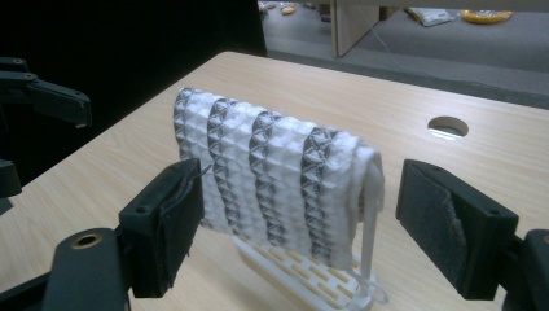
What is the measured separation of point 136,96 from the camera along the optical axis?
49.57 inches

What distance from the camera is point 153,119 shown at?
552 millimetres

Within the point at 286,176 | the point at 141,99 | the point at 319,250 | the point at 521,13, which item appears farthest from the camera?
the point at 521,13

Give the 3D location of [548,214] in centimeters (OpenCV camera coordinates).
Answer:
(27.7, 6.0, 28.3)

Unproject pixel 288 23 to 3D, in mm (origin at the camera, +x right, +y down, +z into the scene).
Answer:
(116, -1077, 2303)

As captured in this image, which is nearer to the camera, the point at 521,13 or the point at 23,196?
the point at 23,196

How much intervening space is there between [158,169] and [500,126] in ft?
1.63

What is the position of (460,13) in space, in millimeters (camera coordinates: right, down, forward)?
(1230, -935, 1843)

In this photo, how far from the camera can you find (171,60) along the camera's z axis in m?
1.33

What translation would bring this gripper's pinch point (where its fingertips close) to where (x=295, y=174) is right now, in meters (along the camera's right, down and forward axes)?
(0.003, 0.004, 0.037)

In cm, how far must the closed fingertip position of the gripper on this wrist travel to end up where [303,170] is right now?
3.3

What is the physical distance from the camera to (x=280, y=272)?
0.888ft

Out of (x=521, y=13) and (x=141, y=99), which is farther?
(x=521, y=13)

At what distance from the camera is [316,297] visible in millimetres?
251

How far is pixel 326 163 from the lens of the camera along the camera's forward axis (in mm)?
135

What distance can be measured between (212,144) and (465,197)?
0.473ft

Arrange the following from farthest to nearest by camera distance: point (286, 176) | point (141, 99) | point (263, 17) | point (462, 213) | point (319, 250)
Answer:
point (263, 17), point (141, 99), point (319, 250), point (286, 176), point (462, 213)

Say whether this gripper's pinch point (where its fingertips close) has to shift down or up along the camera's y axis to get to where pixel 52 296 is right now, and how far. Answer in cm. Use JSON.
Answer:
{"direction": "down", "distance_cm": 1.7}

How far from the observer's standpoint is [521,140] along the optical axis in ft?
1.15

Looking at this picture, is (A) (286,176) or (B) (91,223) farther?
(B) (91,223)

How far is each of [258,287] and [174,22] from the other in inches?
51.78

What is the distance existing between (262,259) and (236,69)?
465 mm

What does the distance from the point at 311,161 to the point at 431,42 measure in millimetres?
1958

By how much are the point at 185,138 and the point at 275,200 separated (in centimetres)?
7.8

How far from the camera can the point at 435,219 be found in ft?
0.26

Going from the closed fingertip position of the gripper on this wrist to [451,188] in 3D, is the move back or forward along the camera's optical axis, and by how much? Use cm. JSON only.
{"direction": "back", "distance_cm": 3.7}

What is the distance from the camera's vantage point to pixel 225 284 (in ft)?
0.98
